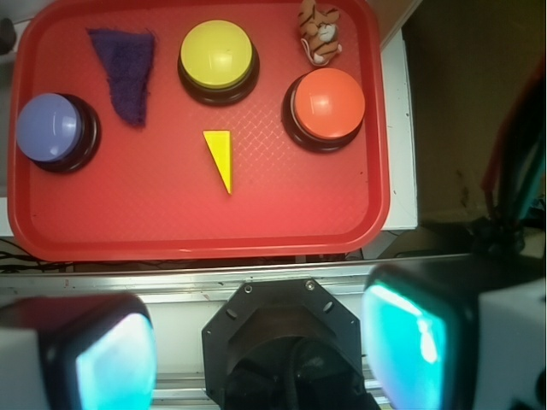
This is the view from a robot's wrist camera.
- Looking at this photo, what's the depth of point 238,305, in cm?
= 26.0
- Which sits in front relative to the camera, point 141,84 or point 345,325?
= point 345,325
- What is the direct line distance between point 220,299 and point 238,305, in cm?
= 3.4
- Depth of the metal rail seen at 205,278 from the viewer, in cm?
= 28.3
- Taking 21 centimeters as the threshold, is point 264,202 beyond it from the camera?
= Yes
